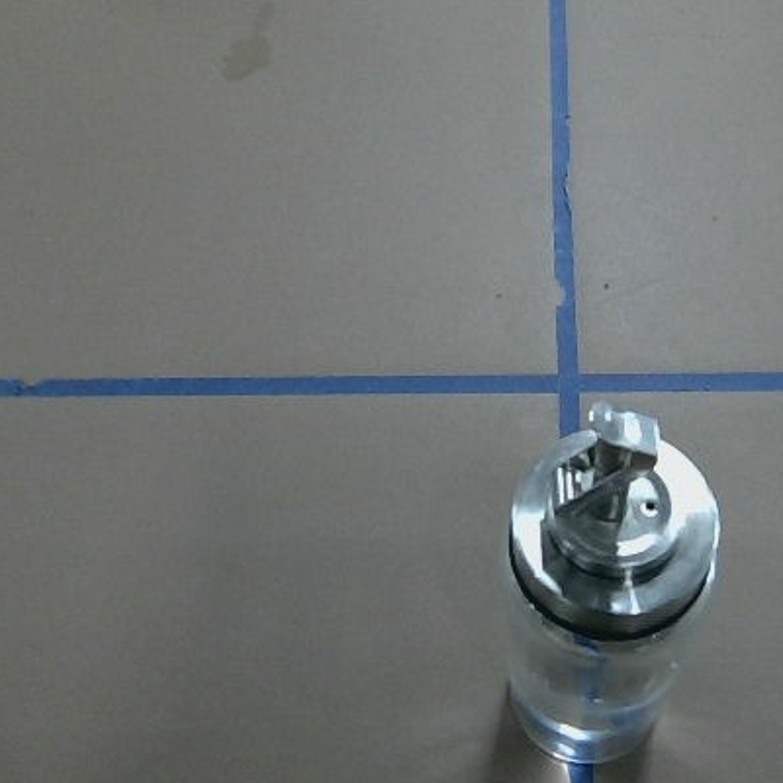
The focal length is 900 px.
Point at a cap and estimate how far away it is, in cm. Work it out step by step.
Location: (613, 515)
Opposite edges: (539, 609), (688, 460)
Size in the image = √((688 - 539)² + (609 - 460)²) = 211 px
Actual size ≈ 5.4 cm
Distance from the camera = focal length × actual size / size in the image = 900 × 5.4 / 211 = 23.0 cm
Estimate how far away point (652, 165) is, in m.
0.499
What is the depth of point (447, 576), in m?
0.393
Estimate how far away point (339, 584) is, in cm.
39.2
